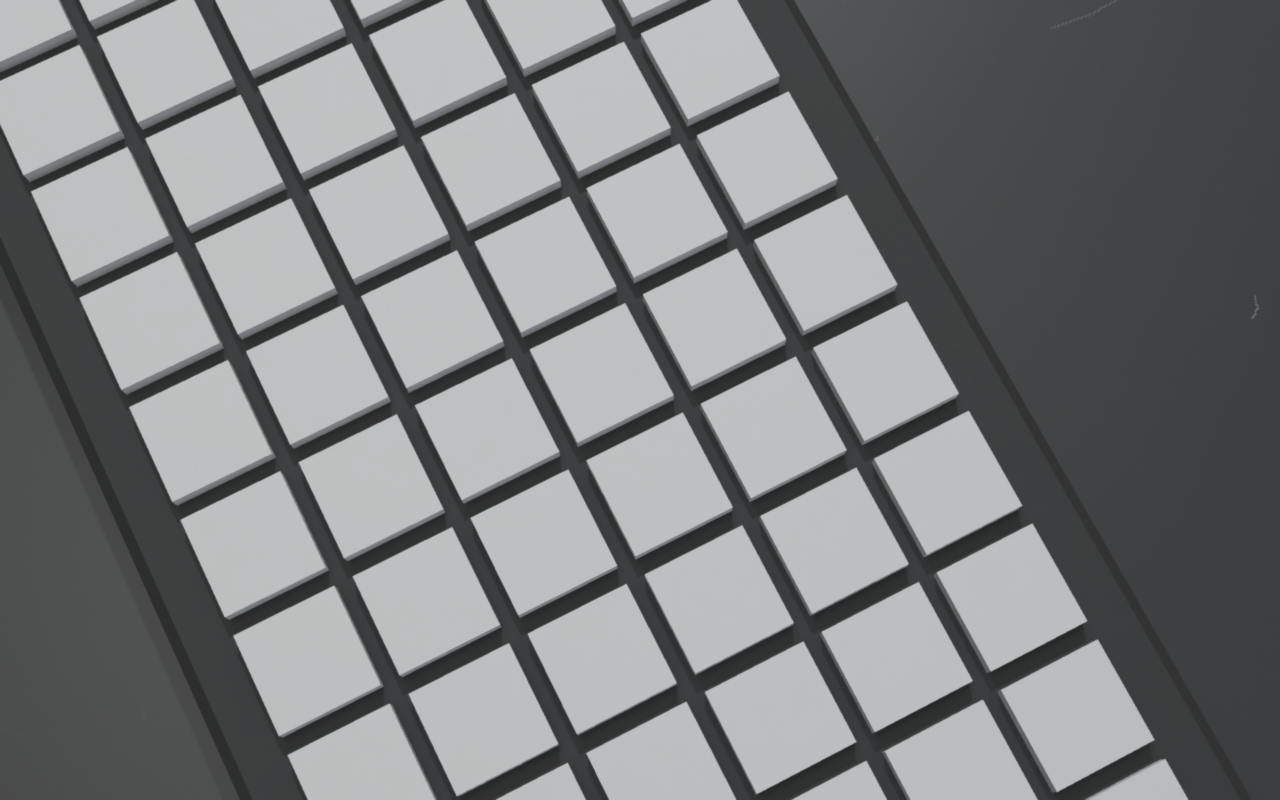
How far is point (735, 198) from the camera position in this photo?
280 mm

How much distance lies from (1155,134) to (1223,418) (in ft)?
0.159

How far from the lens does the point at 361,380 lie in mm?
274

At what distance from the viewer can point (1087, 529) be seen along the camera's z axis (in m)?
0.272

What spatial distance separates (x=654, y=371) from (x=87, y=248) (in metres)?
0.088

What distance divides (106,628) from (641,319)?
0.312 ft

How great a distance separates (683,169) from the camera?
281 mm

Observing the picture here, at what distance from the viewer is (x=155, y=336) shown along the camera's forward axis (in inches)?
10.83

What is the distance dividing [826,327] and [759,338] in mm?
11

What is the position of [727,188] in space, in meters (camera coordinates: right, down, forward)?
(0.013, -0.032, 0.281)

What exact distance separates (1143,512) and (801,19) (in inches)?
3.72

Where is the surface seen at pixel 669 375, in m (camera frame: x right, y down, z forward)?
(0.004, -0.004, 0.277)

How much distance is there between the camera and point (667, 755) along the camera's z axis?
0.261m

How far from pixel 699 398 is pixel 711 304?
0.56 inches

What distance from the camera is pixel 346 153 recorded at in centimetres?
28.2

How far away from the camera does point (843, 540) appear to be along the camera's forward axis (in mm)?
268

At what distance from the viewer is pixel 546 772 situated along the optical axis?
0.263 m

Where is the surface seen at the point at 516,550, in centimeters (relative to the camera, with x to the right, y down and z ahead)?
(-1.8, 2.2, 26.8)
